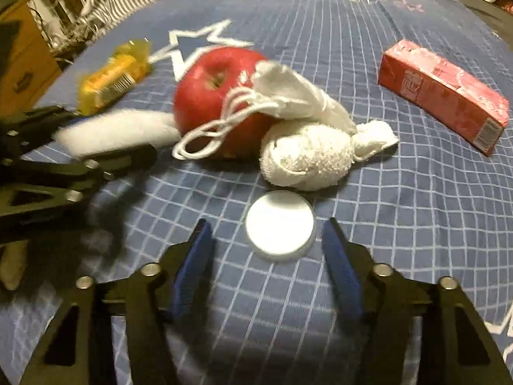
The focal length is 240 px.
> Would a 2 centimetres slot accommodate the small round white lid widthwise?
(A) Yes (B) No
B
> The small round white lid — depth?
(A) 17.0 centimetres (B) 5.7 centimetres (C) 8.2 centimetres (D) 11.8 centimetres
D
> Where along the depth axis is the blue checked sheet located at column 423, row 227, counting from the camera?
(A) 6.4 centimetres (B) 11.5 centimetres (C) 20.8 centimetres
B
